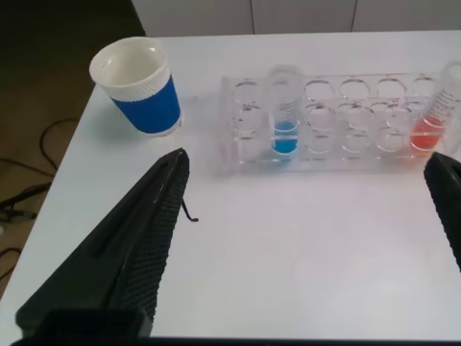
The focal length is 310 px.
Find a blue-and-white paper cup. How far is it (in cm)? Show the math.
Position in the image: (128, 67)
Endpoints: (118, 107), (167, 63)
Size in the image = sqrt((167 - 118)^2 + (107 - 63)^2) = 66 px
Physical size: about 7.0 cm
Depth = focal length * physical size / size in the image = 310 * 7.0 / 66 = 32.9 cm
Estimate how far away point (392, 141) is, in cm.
31.4
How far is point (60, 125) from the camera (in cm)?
142.6
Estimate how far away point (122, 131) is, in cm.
38.3
